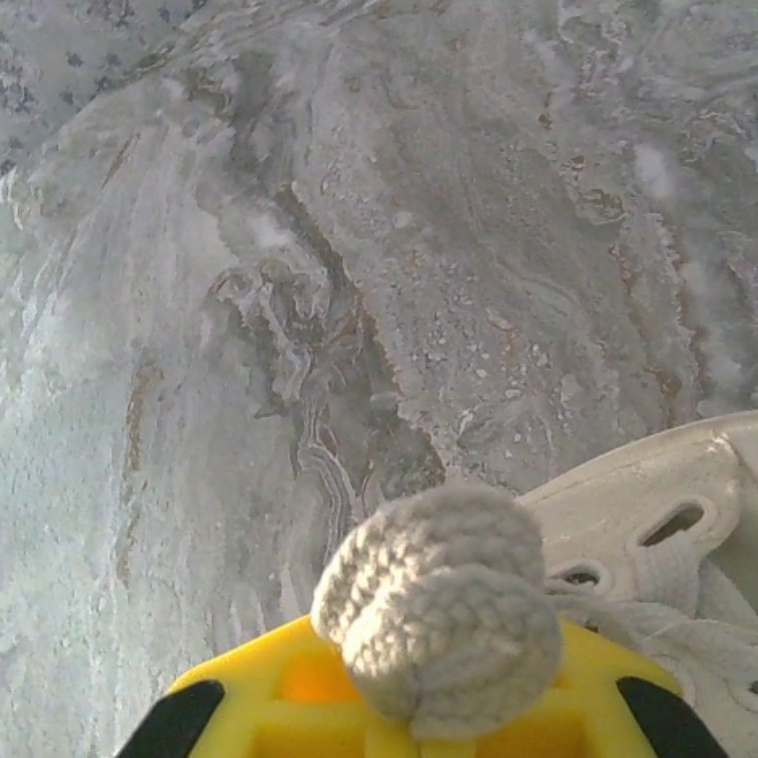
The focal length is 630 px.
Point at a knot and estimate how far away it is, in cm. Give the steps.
Location: (435, 608)
Endpoints: (379, 511), (523, 711)
Size in the image = sqrt((523 - 379)^2 + (711 - 511)^2) = 246 px
True size: about 2.2 cm
Distance from the camera = focal length * true size / size in the image = 630 * 2.2 / 246 = 5.6 cm
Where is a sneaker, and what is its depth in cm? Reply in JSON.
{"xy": [749, 548], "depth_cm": 13.7}
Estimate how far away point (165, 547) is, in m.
0.269
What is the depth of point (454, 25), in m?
0.367
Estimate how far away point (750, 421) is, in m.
0.153
